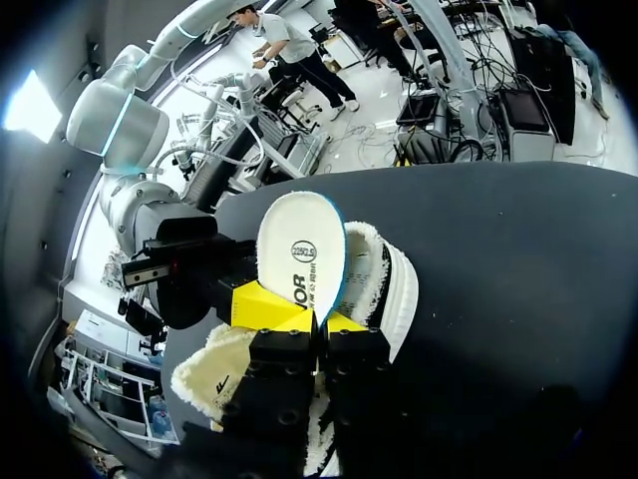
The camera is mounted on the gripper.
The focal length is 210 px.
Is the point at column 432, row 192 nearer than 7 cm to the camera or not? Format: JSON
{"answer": false}
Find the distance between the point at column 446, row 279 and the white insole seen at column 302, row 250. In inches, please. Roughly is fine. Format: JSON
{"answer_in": 4}
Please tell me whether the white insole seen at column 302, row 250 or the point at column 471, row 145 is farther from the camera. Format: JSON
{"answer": "point at column 471, row 145"}
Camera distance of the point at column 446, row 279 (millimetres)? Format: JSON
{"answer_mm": 127}
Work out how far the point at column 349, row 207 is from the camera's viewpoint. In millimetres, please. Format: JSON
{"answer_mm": 222}
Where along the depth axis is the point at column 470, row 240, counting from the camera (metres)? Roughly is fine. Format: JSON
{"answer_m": 0.13}
